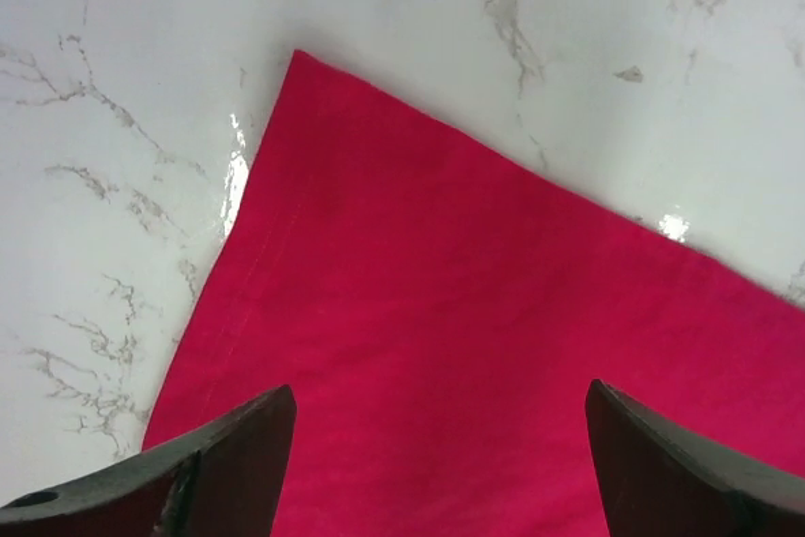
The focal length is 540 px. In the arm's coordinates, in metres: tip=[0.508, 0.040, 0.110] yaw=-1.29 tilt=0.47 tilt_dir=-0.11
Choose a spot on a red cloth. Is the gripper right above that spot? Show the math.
Red cloth: at (440, 297)
Going straight down, the gripper lands at: (399, 278)
Error right in the image: about 0.019 m
Error up in the image: about -0.012 m
Image right, in the arm's axes = (cos(yaw), sin(yaw)) = (cos(-1.29), sin(-1.29)) = (0.277, -0.961)
Image up, in the arm's axes = (-sin(yaw), cos(yaw)) = (0.961, 0.277)
Move = error right * image right + error up * image up = 0.019 * (0.277, -0.961) + (-0.012) * (0.961, 0.277) = (-0.006, -0.022) m
Goal = tip + move = (0.508, 0.040) + (-0.006, -0.022) = (0.502, 0.018) m
Distance to move = sqrt((-0.006)^2 + (-0.022)^2) = 0.023 m
Lined up (within 0.02 m)? 0.023 >= 0.02, so no
